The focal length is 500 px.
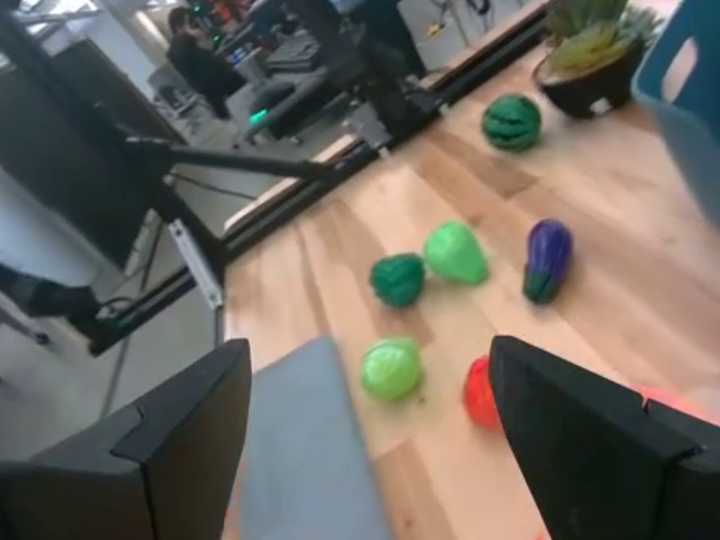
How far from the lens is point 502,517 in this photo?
30.1 centimetres

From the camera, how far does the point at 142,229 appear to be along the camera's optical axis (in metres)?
4.269

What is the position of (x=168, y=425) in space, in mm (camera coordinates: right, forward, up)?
(-26, 65, -21)

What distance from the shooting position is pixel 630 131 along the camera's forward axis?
49.3 centimetres

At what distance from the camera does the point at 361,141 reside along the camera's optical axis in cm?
81.0

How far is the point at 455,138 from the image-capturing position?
678mm

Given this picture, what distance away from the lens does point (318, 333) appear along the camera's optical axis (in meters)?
0.531

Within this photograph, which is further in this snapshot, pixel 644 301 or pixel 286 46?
pixel 286 46

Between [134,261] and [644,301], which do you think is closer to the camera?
[644,301]

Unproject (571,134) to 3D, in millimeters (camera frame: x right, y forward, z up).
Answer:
(222, 542, 144)

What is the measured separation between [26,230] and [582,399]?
4.803 meters

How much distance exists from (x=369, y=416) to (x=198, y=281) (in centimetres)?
41.1

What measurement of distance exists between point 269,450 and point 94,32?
199.84 inches

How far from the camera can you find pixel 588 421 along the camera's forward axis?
0.074 m

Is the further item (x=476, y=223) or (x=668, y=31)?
(x=476, y=223)

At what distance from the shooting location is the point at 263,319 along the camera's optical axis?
0.614 meters

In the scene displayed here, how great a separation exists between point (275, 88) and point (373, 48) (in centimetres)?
49.1

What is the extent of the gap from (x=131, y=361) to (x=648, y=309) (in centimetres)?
311.8

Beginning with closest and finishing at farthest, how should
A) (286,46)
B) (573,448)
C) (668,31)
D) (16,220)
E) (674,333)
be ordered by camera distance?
1. (573,448)
2. (674,333)
3. (668,31)
4. (286,46)
5. (16,220)

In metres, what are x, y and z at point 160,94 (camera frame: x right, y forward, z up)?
(-1.932, 4.667, 1.697)

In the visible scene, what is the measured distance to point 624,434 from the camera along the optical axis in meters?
0.067

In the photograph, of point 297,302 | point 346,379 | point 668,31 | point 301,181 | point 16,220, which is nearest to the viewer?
point 668,31

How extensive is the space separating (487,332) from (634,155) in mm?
218
